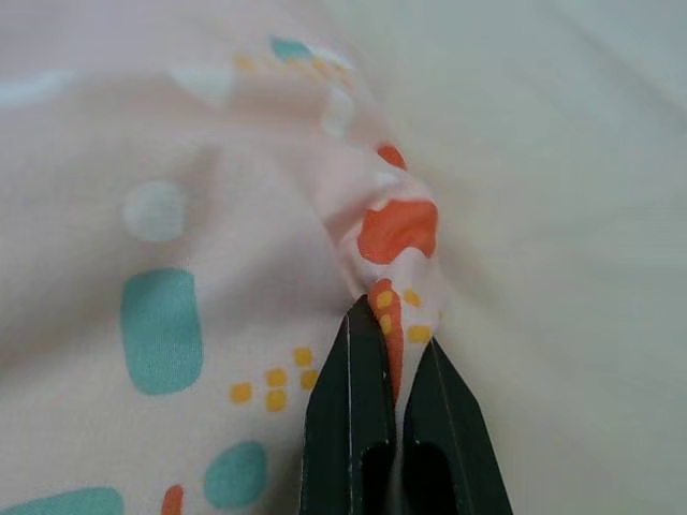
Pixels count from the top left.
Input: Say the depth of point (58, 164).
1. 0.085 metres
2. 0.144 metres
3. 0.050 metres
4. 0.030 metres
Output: 1.
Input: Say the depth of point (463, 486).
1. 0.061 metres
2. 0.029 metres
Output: 1.
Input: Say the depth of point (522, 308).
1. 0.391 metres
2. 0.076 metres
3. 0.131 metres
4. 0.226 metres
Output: 3.
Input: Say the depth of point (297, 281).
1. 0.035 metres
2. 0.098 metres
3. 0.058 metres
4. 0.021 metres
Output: 2.
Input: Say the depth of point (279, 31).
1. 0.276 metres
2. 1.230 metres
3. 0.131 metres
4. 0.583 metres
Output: 3.
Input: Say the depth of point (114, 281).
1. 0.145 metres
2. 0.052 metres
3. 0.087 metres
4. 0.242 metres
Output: 3.
